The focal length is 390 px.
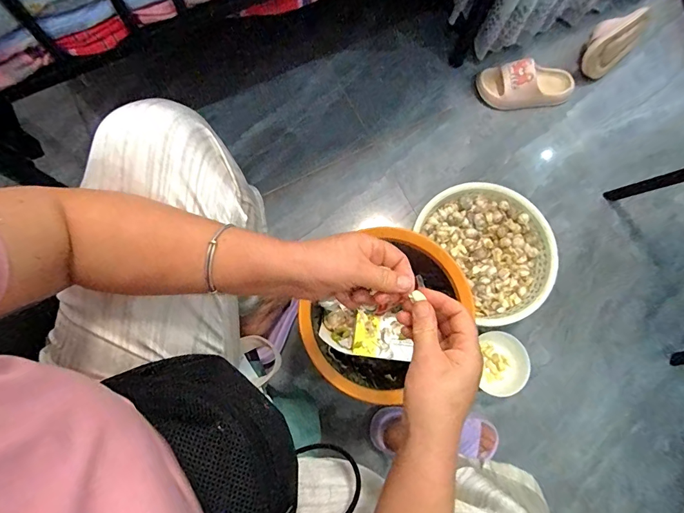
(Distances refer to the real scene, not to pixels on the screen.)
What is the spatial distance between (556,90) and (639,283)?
0.50m

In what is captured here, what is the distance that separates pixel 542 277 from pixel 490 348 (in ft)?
0.60

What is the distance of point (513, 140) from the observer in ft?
3.12

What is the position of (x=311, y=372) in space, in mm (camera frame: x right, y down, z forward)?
(-65, 247, 825)

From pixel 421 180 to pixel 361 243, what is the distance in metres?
0.61

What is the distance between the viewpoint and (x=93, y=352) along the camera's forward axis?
0.41 metres

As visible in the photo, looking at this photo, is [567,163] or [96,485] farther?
[567,163]

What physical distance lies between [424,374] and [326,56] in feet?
3.00

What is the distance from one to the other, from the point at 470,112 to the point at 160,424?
92.7cm

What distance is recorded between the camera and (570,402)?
0.81 metres

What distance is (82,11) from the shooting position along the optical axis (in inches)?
18.25

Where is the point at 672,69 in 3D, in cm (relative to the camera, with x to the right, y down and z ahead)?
(86.5, -48.8, 100.8)

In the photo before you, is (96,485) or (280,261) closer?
(96,485)

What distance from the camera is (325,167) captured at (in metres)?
0.94

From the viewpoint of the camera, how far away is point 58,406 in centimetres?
23.7

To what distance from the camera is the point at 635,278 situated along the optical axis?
0.87 metres

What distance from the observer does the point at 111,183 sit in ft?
1.26

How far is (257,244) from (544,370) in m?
0.74

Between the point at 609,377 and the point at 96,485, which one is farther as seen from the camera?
the point at 609,377

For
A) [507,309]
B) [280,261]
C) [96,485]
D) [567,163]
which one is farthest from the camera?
[567,163]

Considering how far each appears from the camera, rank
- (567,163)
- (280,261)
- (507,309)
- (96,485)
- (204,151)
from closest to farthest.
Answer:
(96,485)
(280,261)
(204,151)
(507,309)
(567,163)

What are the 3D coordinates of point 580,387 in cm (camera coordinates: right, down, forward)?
(50.7, 27.8, 82.0)

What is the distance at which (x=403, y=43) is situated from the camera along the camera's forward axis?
100.5 centimetres
